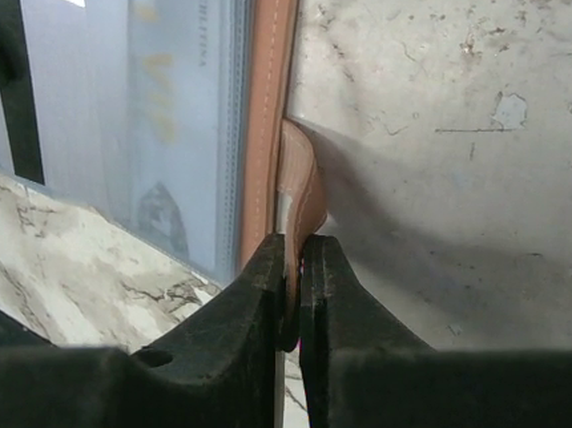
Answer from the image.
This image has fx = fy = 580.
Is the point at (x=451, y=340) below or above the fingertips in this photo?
below
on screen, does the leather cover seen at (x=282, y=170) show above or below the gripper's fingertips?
above
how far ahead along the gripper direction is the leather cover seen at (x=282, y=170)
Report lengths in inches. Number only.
0.7
